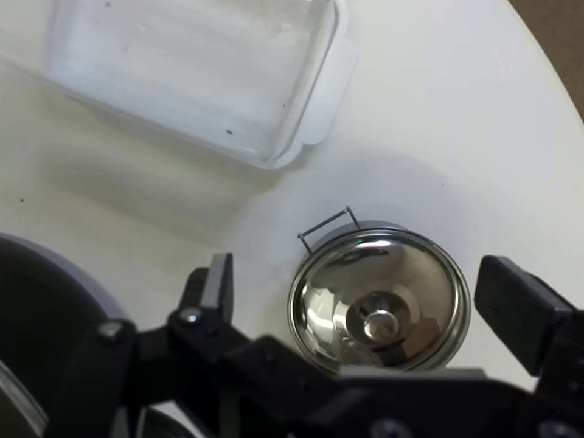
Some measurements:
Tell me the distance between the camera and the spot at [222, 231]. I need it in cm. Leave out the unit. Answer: 28.5
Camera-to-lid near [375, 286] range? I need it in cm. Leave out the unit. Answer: 25.4
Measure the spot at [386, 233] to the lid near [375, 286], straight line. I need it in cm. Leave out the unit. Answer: 3.1
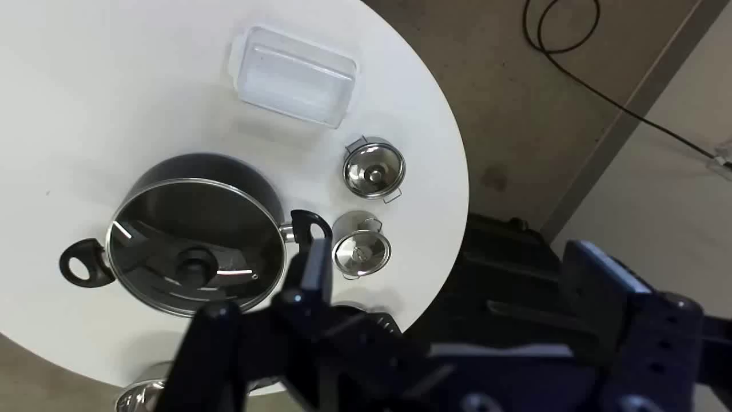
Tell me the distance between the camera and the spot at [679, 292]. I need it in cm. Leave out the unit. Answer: 112.9
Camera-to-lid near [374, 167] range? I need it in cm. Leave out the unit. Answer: 65.6
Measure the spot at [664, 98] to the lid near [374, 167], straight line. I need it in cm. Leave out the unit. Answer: 117.5
